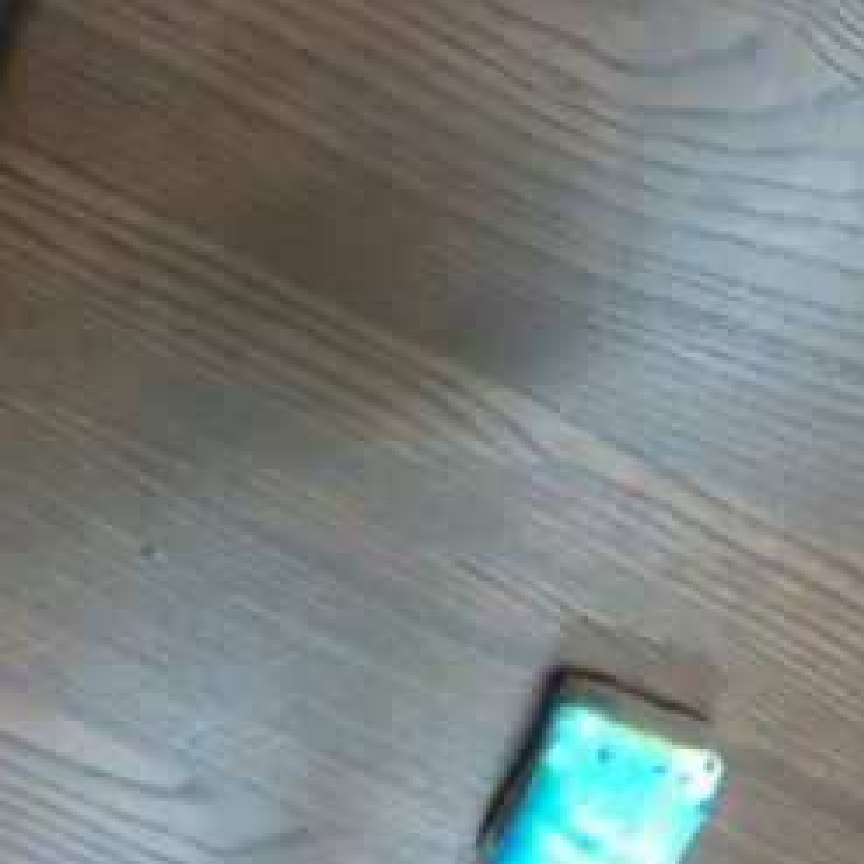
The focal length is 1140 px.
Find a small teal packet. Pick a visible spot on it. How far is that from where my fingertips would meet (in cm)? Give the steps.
Where the fingertips would meet: at (469, 803), depth ≈ 9.5 cm
Small teal packet: at (603, 813), depth ≈ 33.8 cm
Ahead = object depth - fingertip depth = 33.8 - 9.5 = 24.3 cm
Right of the fingertips ≈ 3.7 cm
Down from the fingertips ≈ 8.9 cm
Distance = √(ahead² + right² + down²) = √(24.3² + 3.7² + 8.9²) = 26.1 cm
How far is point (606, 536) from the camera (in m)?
0.349
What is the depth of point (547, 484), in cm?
34.5
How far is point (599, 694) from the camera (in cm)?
35.0
